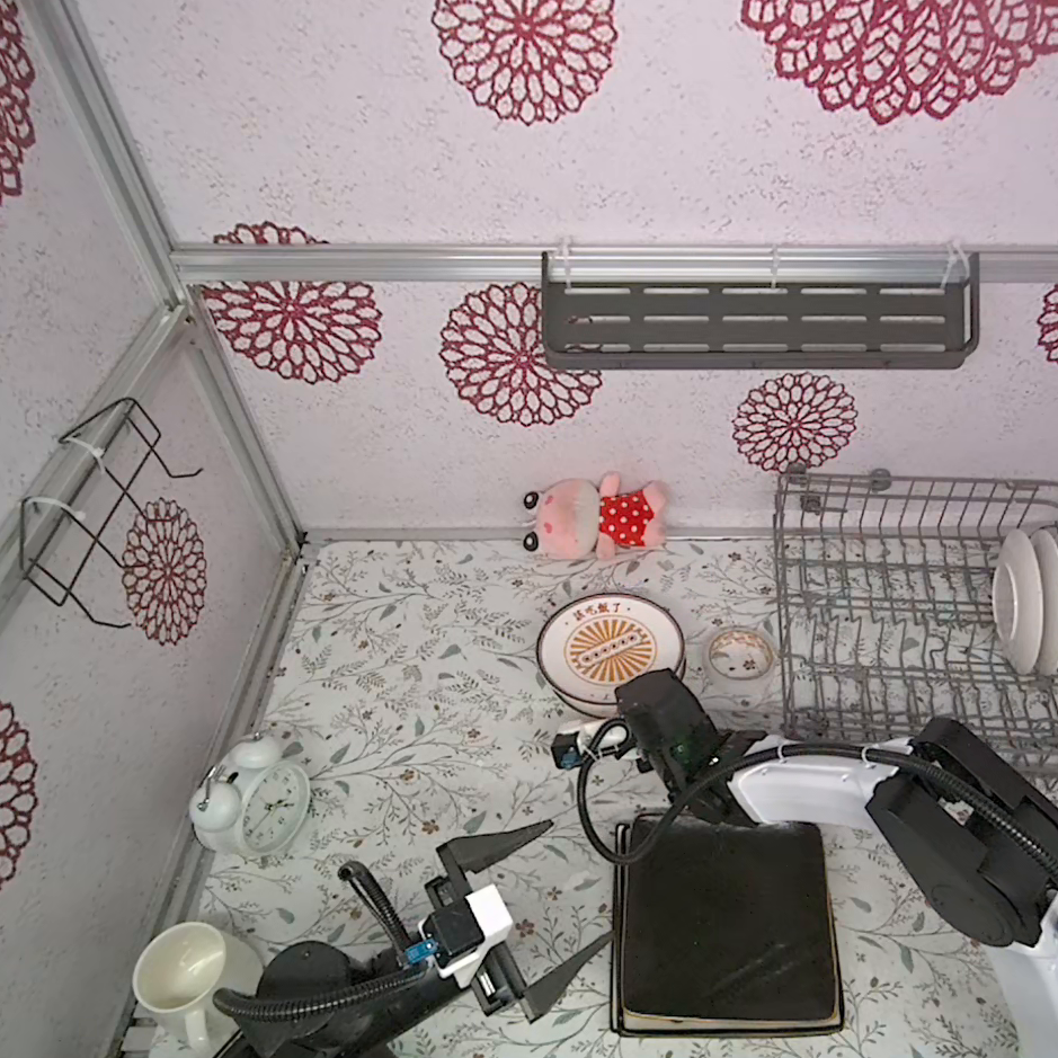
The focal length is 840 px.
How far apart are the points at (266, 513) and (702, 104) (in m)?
0.801
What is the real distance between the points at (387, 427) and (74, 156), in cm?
42.5
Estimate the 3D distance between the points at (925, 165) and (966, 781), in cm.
66.2
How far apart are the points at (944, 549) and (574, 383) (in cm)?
57.7
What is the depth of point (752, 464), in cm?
120.7
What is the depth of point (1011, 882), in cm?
53.4
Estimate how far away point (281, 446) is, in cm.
115.2
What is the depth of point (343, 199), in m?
0.905
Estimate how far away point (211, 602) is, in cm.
107.0
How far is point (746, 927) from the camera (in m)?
0.821
